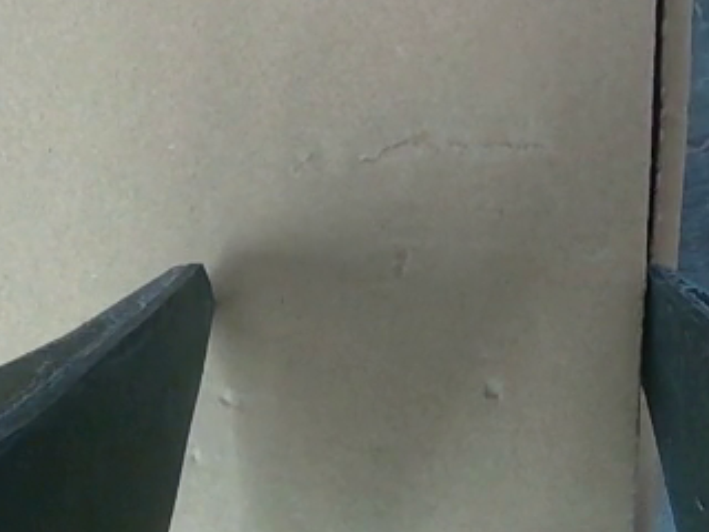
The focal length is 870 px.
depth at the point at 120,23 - 0.16 m
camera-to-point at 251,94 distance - 0.16 m
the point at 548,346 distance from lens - 0.14 m
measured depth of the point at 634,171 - 0.13 m
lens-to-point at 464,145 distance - 0.14 m
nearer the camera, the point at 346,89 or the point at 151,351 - The point at 151,351
